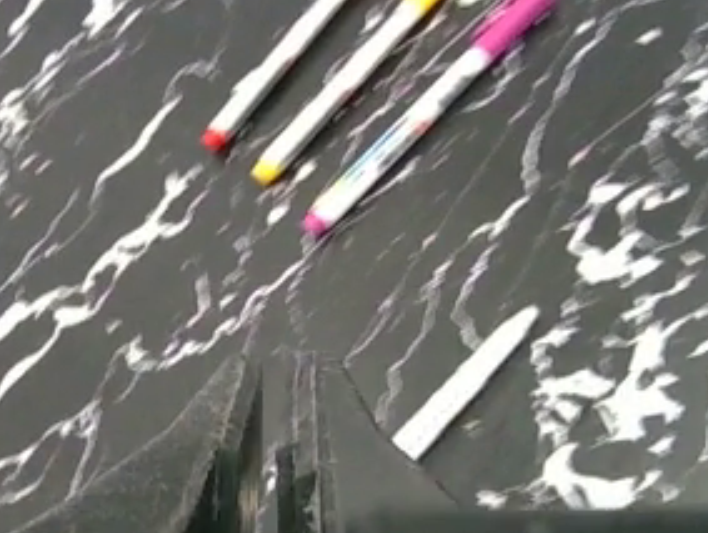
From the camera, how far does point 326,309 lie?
37.1cm

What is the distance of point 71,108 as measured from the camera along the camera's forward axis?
1.600 feet

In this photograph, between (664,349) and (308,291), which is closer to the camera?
(664,349)

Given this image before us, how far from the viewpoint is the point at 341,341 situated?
362 mm

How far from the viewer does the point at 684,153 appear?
0.35 metres

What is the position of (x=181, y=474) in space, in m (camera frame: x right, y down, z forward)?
(-0.019, 0.023, 0.107)

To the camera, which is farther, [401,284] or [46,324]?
[46,324]

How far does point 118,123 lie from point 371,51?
13.1cm

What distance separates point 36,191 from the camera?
46.4cm

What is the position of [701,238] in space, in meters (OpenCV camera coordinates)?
(0.117, -0.009, 0.334)

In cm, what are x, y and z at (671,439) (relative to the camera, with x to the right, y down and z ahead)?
(9.7, 5.3, 30.3)

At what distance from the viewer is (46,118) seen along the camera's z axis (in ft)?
1.61

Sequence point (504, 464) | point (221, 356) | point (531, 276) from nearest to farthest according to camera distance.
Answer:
point (504, 464) → point (531, 276) → point (221, 356)

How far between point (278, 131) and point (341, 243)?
0.07 m

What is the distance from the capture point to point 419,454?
9.9 centimetres

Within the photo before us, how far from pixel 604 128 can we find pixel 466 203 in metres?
0.06

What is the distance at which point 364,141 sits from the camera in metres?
0.41

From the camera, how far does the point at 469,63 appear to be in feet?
1.31

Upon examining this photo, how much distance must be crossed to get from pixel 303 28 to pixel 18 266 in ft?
0.55

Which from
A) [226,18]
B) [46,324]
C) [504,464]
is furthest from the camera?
[226,18]

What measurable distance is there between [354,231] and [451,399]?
0.09m

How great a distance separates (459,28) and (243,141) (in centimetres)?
10.5

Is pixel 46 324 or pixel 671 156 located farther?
pixel 46 324
